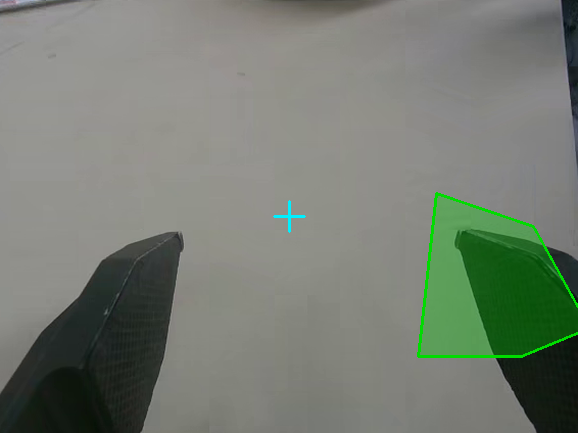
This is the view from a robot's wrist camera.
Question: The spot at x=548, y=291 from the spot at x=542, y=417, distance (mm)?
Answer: Roughly 23 mm.

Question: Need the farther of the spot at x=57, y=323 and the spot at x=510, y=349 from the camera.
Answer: The spot at x=510, y=349.

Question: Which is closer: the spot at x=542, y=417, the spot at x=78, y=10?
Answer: The spot at x=542, y=417.

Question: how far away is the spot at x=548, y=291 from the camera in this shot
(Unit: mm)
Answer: Roughly 70 mm.

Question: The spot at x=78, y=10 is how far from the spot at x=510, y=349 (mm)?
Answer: Roughly 431 mm.

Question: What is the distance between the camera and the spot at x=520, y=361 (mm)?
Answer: Roughly 78 mm.

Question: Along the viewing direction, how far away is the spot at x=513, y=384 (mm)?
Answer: Roughly 81 mm.

